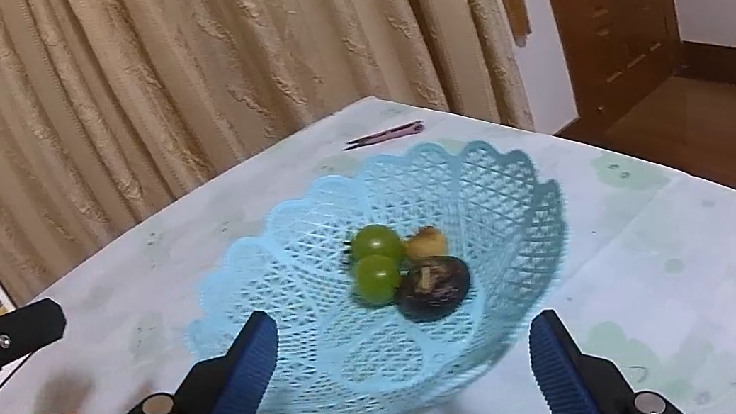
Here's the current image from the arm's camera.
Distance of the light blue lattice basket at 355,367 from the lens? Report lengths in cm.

22.6 cm

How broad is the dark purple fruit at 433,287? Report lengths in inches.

1.6 in

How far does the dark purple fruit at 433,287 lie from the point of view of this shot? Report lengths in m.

0.226 m

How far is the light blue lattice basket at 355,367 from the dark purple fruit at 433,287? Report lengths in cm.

6.2 cm

